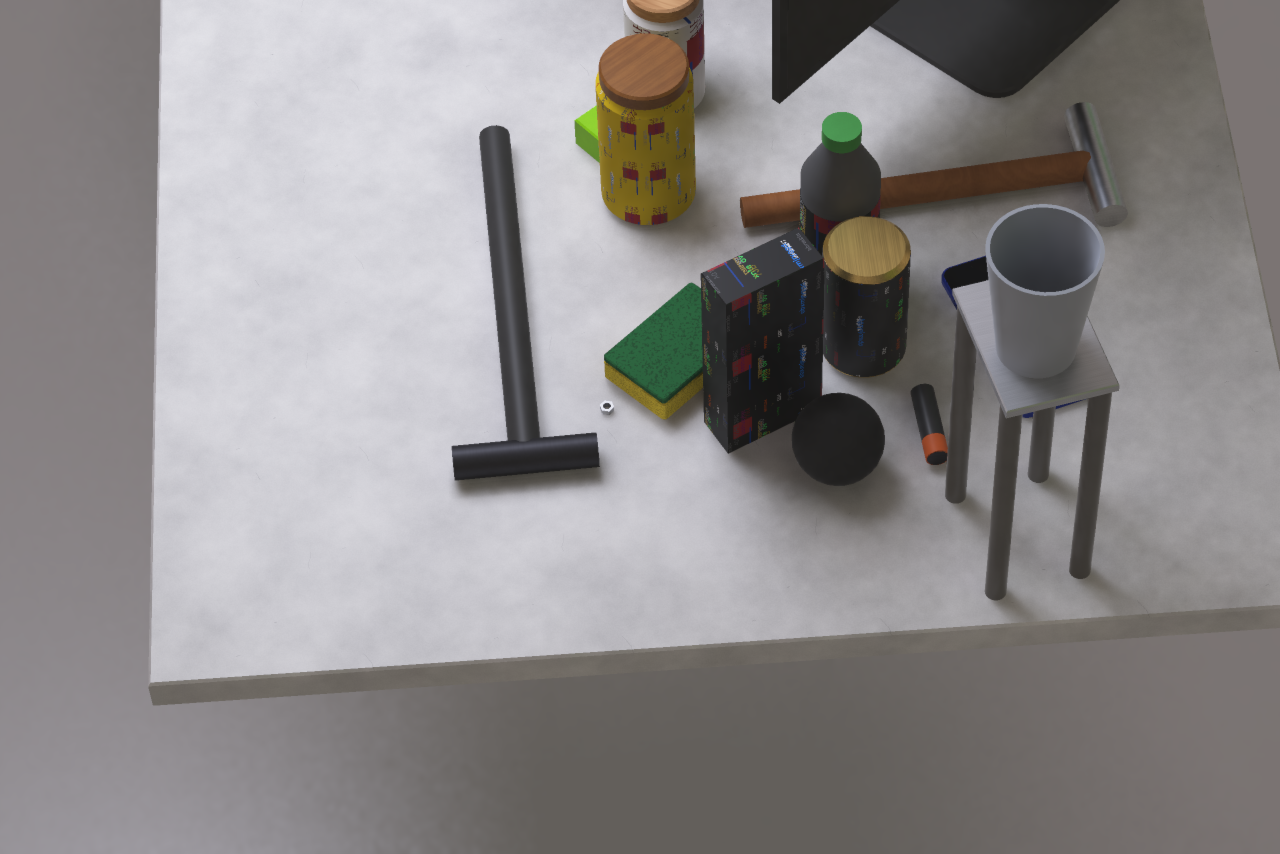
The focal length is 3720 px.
Operator: In this photo, does the cup @ x=1041, y=286 lie less than 2 metres from the point the shot was taken from? Answer yes or no.
Robot: no
Operator: please estimate depth for the jar @ x=646, y=129
Measure in m. Digits only.
Robot: 2.87
Operator: what depth is the hammer @ x=987, y=179 at
Measure in m. Digits only.
Robot: 2.95
